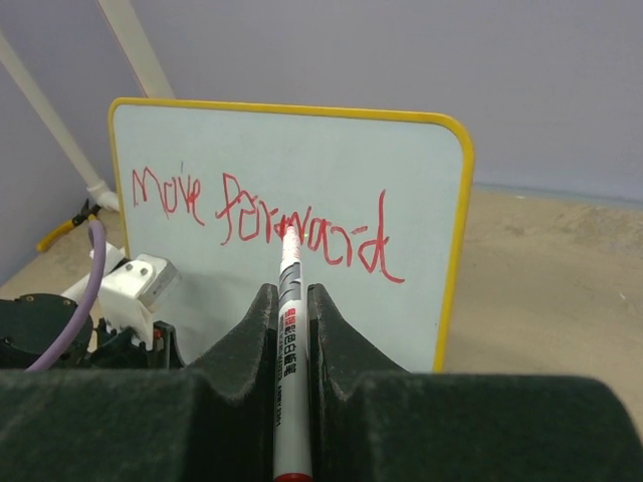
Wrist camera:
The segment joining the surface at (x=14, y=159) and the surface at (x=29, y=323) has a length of 549 mm.
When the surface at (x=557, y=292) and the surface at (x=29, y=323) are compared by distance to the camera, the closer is the surface at (x=29, y=323).
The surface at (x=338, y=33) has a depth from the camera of 600 mm.
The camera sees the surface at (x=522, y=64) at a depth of 524 mm.
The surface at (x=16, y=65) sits 608 mm from the camera.
